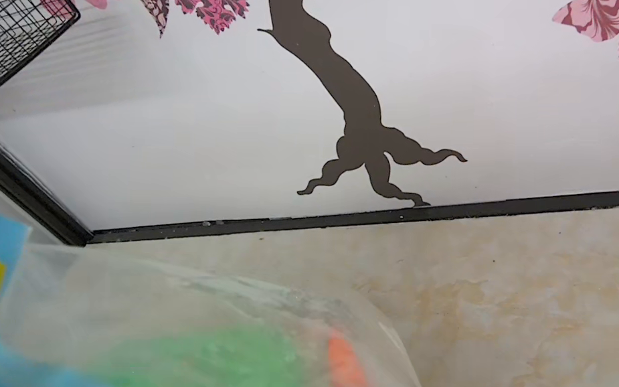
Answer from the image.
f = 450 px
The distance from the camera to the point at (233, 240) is 70.9 cm.
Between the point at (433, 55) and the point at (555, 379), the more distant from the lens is the point at (433, 55).
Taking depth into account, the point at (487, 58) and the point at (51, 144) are 65.1 cm apart.
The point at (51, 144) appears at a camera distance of 77.8 cm.
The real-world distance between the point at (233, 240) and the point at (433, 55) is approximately 39.4 cm.
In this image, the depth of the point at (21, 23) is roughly 56.5 cm.
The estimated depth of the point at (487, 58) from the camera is 45.4 cm.
